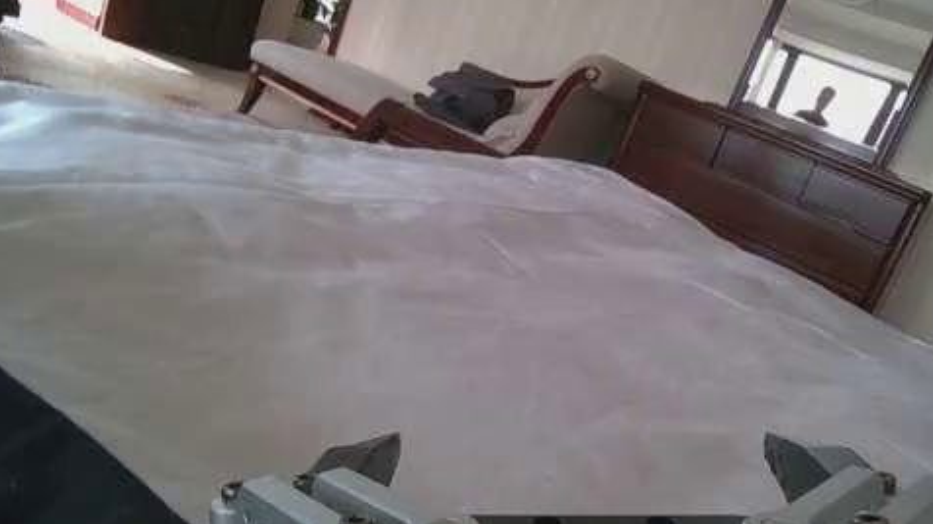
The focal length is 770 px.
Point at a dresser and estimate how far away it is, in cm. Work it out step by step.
Location: (802, 207)
Edges: (631, 123), (901, 252)
Span in the image = sqrt((901 - 631)**2 + (252 - 123)**2) = 299 px
Physical span ~ 112.5 cm
Distance = focal length * physical span / span in the image = 770 * 112.5 / 299 = 289.7 cm
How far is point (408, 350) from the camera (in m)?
0.450
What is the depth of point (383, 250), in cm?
58.8
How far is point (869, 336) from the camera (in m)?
1.071
